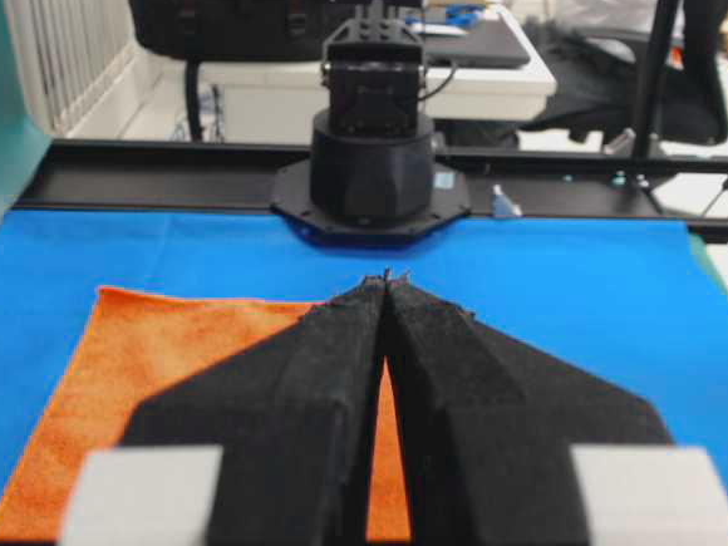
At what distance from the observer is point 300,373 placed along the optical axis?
0.087 meters

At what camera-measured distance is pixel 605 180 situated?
920 millimetres

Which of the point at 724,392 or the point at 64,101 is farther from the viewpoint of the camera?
the point at 64,101

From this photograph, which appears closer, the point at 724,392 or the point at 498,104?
the point at 724,392

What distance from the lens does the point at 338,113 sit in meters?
0.740

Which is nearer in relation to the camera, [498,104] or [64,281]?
[64,281]

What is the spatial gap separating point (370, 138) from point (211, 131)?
594 mm

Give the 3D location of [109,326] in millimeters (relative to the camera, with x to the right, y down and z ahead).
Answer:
(-208, 44, 650)

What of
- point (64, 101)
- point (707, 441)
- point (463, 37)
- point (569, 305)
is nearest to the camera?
point (707, 441)

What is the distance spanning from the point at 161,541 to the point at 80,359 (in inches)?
23.10

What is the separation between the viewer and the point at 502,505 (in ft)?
0.216

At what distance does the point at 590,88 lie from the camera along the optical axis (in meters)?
1.876

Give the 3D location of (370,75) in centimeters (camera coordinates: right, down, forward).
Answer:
(0.6, -17.6, 71.1)

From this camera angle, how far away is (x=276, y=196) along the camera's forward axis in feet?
2.752

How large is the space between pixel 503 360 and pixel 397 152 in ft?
2.169

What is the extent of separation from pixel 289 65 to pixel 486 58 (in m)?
0.352

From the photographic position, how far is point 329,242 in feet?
2.574

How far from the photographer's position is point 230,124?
126.9 centimetres

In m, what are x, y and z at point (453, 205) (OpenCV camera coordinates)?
(0.091, -0.069, 0.815)

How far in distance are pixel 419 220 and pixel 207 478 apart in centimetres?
72.4

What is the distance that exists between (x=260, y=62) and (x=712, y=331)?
820mm

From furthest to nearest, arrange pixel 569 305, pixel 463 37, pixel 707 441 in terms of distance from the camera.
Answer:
pixel 463 37 → pixel 569 305 → pixel 707 441

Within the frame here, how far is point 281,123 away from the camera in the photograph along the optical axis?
1271 millimetres
